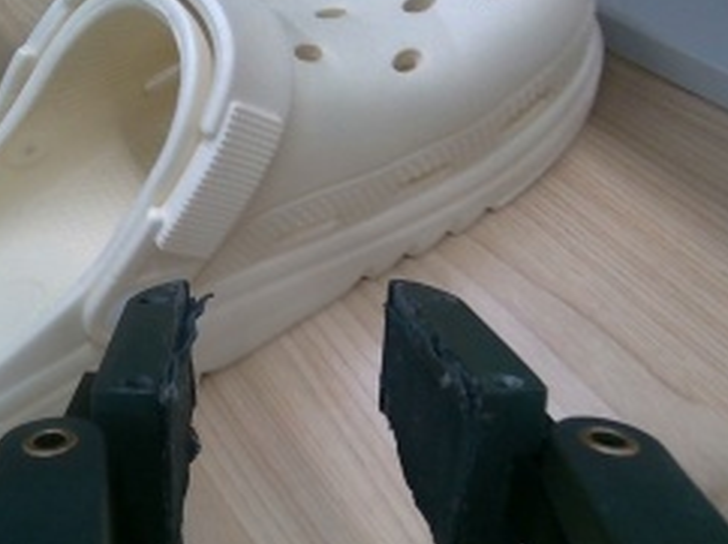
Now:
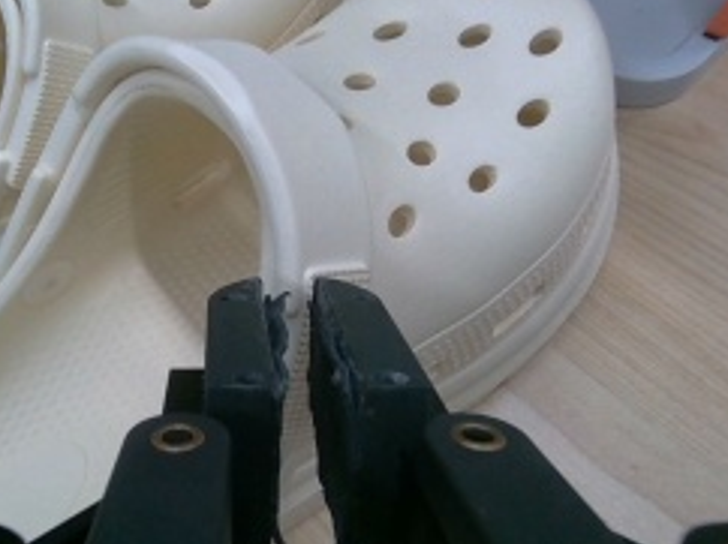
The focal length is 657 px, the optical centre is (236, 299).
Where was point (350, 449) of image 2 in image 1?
on the gripper
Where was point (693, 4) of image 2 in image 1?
out of view
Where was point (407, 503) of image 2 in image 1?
on the gripper
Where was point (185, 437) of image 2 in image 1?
on the gripper
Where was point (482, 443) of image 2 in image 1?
on the gripper
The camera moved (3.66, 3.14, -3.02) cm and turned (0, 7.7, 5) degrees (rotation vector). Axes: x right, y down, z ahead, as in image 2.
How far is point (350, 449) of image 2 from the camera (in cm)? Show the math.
In image 1: it moves with the camera, so can't triangulate
Depth: about 7.9 cm
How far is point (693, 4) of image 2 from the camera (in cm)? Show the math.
In image 1: out of view, so can't triangulate
Depth: about 22.5 cm
